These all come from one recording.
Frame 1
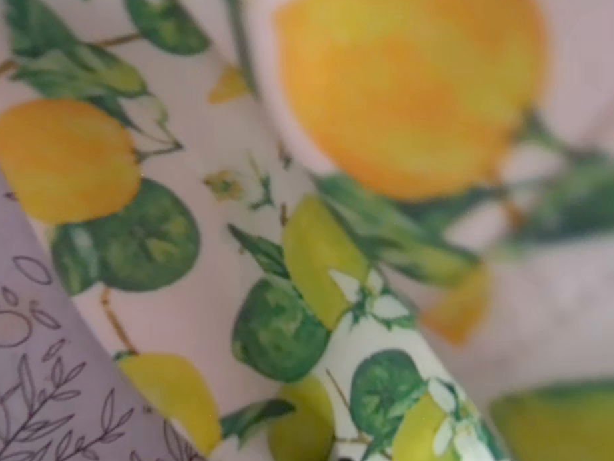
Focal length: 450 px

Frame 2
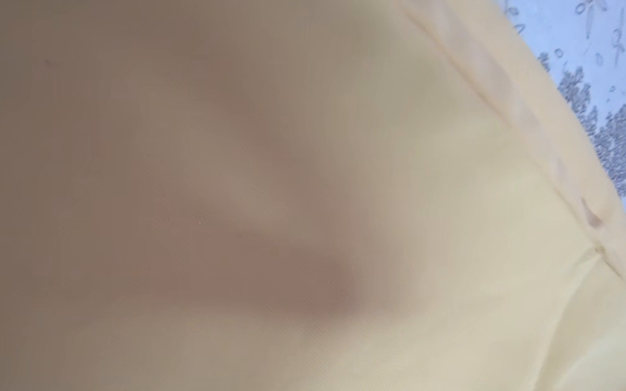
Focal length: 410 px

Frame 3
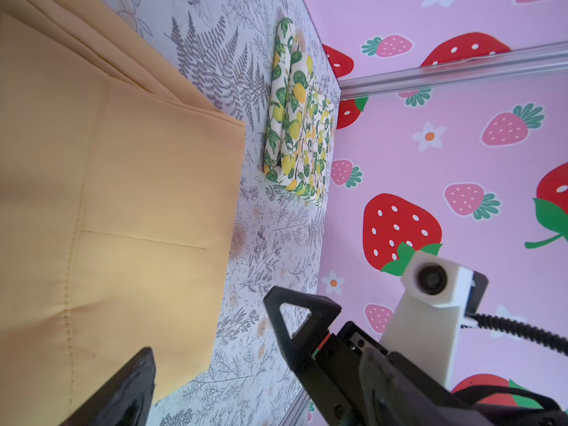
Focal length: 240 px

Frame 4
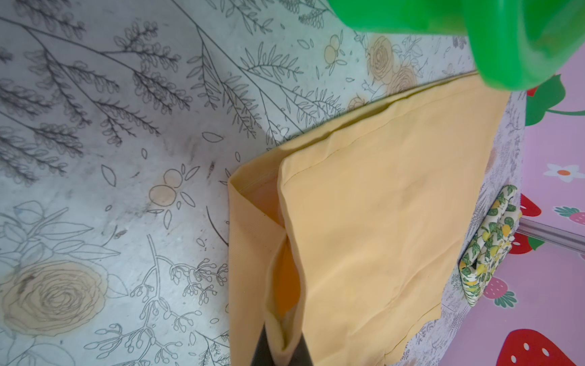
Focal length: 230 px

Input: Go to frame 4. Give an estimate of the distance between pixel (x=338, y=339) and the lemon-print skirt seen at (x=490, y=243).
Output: 14.6 inches
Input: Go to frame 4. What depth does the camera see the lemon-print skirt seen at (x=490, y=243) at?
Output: 16.9 inches
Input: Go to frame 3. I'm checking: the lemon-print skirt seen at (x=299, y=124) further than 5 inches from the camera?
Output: yes
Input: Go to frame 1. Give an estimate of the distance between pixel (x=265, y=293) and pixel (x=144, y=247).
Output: 0.9 inches
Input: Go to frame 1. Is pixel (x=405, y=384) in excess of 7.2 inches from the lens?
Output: no
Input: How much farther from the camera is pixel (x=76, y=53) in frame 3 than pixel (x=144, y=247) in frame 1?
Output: 1.5 inches
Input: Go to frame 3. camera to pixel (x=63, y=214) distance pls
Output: 4.4 inches
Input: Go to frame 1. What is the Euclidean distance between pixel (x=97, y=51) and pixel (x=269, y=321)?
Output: 2.1 inches
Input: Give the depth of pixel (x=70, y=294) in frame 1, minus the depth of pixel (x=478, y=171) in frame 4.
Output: -10.8 inches
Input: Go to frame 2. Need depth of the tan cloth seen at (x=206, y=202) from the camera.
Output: 3.6 inches
